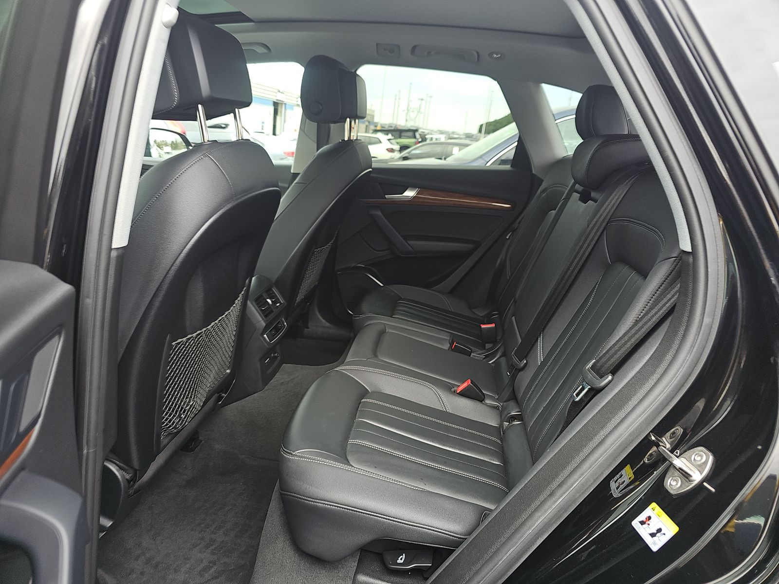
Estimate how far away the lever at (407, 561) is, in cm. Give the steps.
Endpoints: (382, 560), (433, 559)
Actual span ≈ 10.1 cm
Span in the image = √((433 − 382)² + (560 − 559)²) = 51 px
Focal length ≈ 520 px
Depth = focal length × actual span / span in the image = 520 × 10.1 / 51 = 103.0 cm
